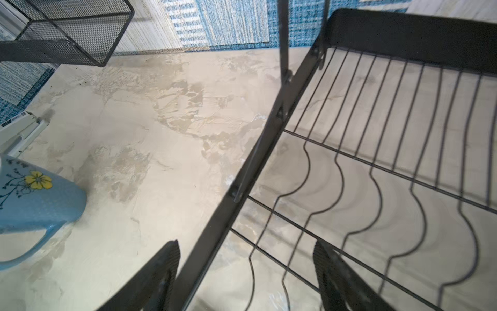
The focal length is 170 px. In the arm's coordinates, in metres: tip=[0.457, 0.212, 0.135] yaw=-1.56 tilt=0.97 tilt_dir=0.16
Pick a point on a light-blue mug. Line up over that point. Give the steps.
Light-blue mug: at (42, 201)
Where the gripper would land: (266, 254)
Offset right in the picture ≈ -0.273 m
Offset up in the picture ≈ 0.053 m
Picture right, in the arm's axes = (cos(yaw), sin(yaw)) = (cos(-1.56), sin(-1.56)) = (0.011, -1.000)
Picture up, in the arm's axes = (-sin(yaw), cos(yaw)) = (1.000, 0.011)
Move = offset right * picture right + offset up * picture up = -0.273 * (0.011, -1.000) + 0.053 * (1.000, 0.011) = (0.050, 0.274) m
New position = tip + move = (0.457, 0.212) + (0.050, 0.274) = (0.507, 0.486) m
Length of the move = sqrt(0.050^2 + 0.274^2) = 0.279 m
Lined up already (within 0.02 m)? 0.279 >= 0.02, so no
